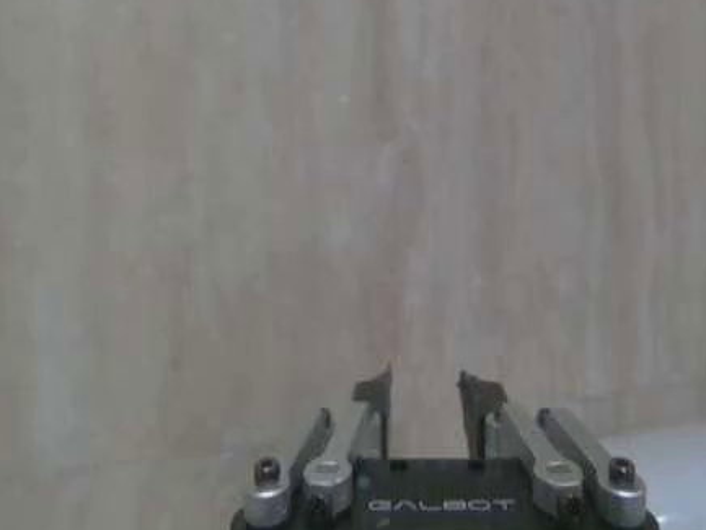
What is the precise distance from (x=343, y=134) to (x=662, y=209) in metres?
0.341

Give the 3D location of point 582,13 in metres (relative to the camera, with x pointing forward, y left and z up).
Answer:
(0.503, -0.230, 0.190)

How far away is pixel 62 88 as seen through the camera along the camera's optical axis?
0.400 meters

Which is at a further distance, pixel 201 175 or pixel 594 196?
pixel 594 196

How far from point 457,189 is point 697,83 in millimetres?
300

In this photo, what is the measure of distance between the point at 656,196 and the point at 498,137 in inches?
7.33

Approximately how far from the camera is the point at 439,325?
18.05 inches

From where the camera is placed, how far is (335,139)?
0.443 m

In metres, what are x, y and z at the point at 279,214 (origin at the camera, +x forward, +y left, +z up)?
(0.430, 0.060, 0.031)

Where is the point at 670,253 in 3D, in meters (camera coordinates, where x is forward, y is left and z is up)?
(0.519, -0.330, 0.008)

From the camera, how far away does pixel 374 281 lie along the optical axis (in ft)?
1.462

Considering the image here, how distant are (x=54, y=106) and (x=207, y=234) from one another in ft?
0.411

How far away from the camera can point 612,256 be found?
1.665ft

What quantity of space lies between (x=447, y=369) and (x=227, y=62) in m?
0.265

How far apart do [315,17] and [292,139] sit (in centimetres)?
8.2

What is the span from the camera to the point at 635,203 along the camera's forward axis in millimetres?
514

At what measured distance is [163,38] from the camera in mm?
416

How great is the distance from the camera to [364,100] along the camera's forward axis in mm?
450

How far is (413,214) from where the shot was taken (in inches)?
18.00
